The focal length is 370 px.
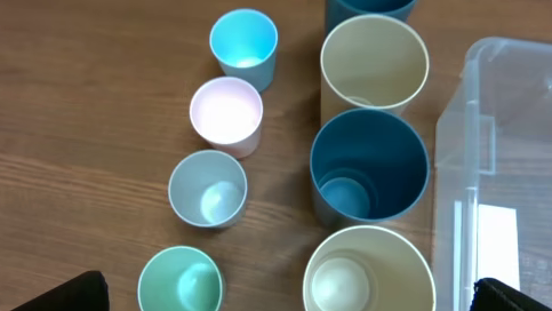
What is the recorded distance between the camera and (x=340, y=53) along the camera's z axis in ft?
1.149

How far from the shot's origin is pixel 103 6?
550mm

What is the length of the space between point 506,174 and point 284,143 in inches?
10.75

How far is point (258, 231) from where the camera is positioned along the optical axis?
431 millimetres

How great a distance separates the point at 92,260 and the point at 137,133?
0.524ft

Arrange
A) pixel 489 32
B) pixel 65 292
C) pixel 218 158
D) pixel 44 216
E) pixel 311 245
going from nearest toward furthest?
pixel 65 292 < pixel 218 158 < pixel 311 245 < pixel 44 216 < pixel 489 32

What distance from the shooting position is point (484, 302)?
87 mm

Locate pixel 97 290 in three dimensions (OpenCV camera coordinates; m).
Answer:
(-0.044, 0.033, 0.092)

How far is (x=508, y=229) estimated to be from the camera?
41.2 cm

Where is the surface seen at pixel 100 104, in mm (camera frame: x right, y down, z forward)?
(-230, -67, 497)

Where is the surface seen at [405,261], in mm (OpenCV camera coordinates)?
(102, 83, 286)

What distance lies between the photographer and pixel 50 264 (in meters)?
0.432

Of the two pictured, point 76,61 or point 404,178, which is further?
point 76,61

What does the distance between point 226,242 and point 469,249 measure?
255 millimetres

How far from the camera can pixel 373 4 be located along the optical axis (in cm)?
41.7

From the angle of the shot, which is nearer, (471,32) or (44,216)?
(44,216)

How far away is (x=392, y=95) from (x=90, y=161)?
1.212ft

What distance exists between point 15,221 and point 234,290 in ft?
0.907

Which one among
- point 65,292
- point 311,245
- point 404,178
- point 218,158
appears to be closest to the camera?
point 65,292

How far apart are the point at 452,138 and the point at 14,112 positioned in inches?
21.32

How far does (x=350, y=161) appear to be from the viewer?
1.303 ft

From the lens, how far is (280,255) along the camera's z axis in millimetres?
421

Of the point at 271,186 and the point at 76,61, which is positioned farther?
the point at 76,61
